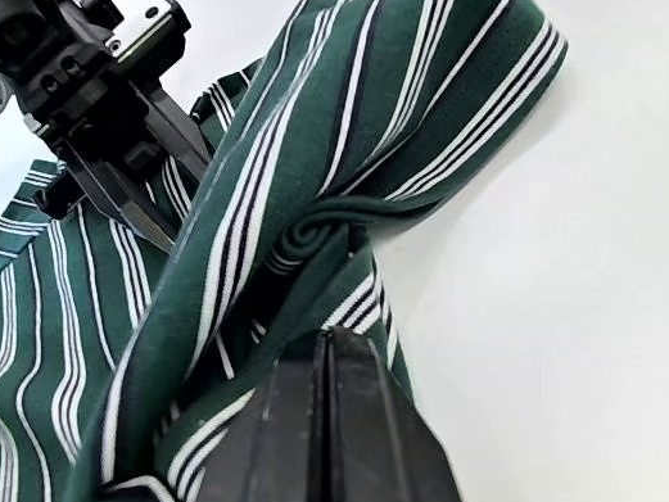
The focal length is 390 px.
distance point (660, 489) to point (525, 354) (cm):
3.9
distance point (448, 194) to point (519, 398) (cm):
7.0
distance point (465, 91) to point (125, 215) (cm):
13.8
point (465, 91) distance to camera (cm):
13.7
more distant: point (519, 398) or point (448, 194):
point (448, 194)
depth at point (660, 489) (cm):
7.9
camera range gap point (125, 215) over point (328, 333) (cm):
7.3
